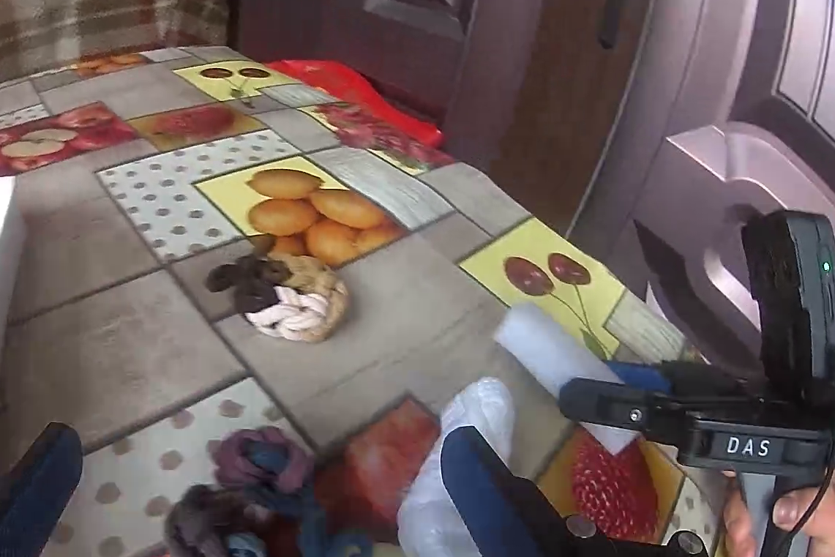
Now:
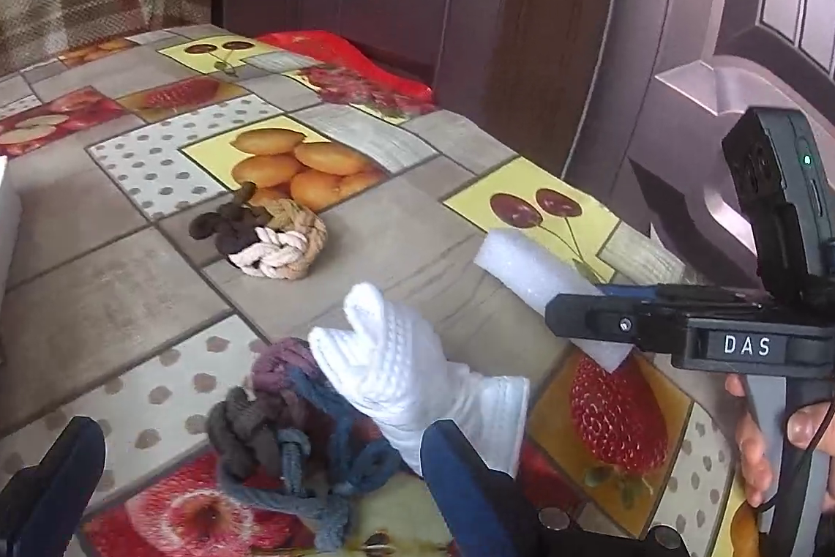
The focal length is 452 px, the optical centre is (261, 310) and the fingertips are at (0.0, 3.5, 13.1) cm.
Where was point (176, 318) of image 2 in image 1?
[188, 376]
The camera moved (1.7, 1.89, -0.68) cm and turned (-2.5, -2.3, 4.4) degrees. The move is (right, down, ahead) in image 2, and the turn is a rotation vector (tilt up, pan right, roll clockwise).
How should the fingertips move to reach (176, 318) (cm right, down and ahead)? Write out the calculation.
Same point in image 1: (188, 376)
Lens distortion: small
With the camera's turn undone = (188, 376) rotated by (2.5, 2.3, -4.4) degrees = (211, 360)
Parallax in y = 360 − 318 = 42 px
Pixels from centre = 360 − 310 = 50 px
Depth = (focal length × move down − pixels from centre × move ahead) ÷ parallax = (452 × 1.89 − 50 × (-0.68)) ÷ 42 = (854.28 − (-34)) ÷ 42 = 888.28 ÷ 42 = 21.1 cm
Right of the camera = (x − centre x) × depth ÷ focal length = (176 − 261) × 21.1 ÷ 452 = -4.0 cm
Down from the camera = (y − centre y) × depth ÷ focal length = (318 − 310) × 21.1 ÷ 452 = 0.4 cm
Offset = (right, down, depth) − fingertips = (-4.0, 0.4, 21.1) − (0.0, 3.5, 13.1) = (-4.0, -3.1, 8.0) cm
Between the fingers? no
